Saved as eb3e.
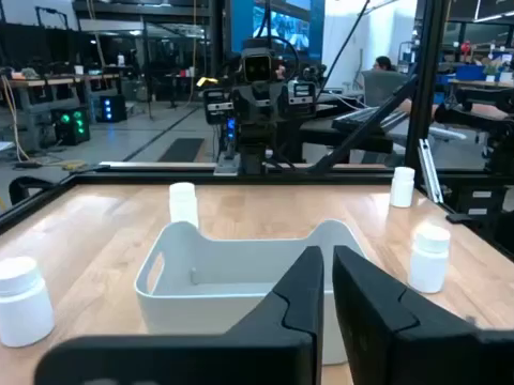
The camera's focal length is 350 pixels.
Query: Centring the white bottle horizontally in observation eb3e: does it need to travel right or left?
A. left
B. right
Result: B. right
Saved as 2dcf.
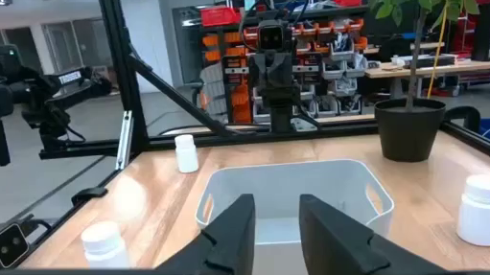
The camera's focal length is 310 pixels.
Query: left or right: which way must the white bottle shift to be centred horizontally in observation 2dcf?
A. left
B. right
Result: A. left
